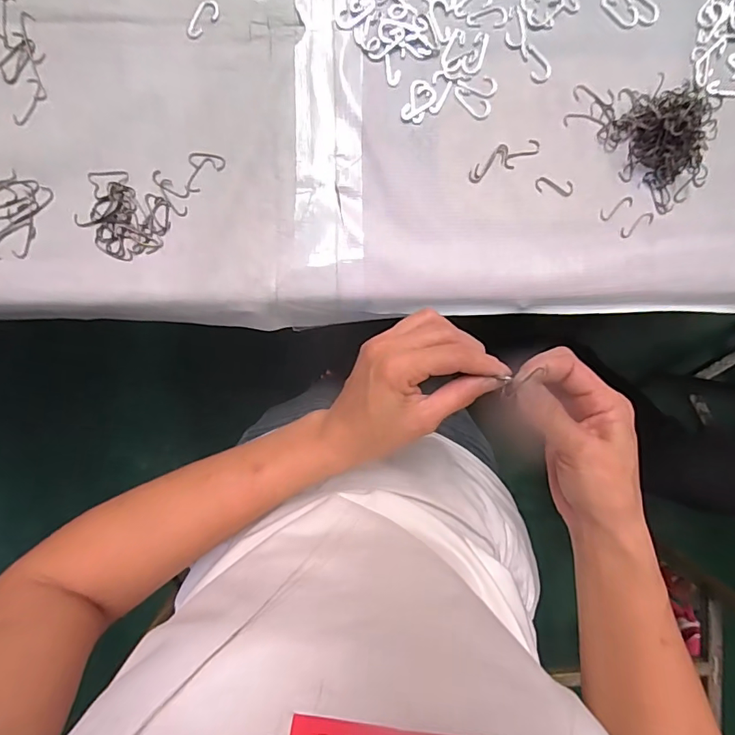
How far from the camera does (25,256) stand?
44.3 centimetres

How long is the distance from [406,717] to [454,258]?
37.1 cm

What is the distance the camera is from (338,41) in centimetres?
43.6

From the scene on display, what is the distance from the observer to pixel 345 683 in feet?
0.58

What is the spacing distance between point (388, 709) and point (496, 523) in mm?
231

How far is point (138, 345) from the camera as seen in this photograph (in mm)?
1346

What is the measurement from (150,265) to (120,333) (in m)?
1.01

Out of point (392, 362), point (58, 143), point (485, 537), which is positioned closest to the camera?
point (392, 362)

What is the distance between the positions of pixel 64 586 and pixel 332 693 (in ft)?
0.60

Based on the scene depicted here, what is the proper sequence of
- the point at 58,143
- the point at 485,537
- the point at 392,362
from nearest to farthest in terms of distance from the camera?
1. the point at 392,362
2. the point at 485,537
3. the point at 58,143

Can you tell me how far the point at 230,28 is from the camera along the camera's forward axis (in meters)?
0.43

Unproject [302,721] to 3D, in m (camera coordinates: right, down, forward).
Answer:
(-0.023, 0.126, 0.162)

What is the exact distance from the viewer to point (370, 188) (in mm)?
447

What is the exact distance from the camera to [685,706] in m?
0.27

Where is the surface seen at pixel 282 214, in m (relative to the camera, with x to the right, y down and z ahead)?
(-0.079, -0.143, 0.445)

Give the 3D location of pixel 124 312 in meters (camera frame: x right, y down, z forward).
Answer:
(-0.244, -0.054, 0.473)

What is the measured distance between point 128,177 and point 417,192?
26.6 centimetres

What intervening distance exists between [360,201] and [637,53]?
0.29 metres

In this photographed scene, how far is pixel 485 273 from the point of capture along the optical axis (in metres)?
0.45

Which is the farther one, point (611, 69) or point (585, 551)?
point (611, 69)

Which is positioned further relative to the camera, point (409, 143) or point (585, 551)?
point (409, 143)

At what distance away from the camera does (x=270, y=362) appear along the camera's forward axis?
1.41 m
